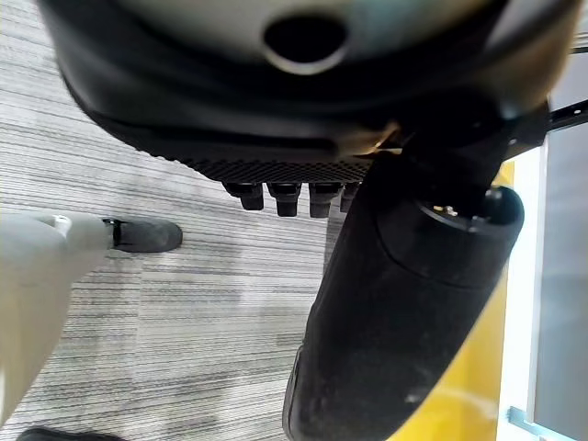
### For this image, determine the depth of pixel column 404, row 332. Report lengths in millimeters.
83

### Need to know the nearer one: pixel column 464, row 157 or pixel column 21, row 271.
pixel column 464, row 157

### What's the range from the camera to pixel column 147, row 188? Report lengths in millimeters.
537

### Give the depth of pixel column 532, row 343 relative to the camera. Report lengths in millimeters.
909

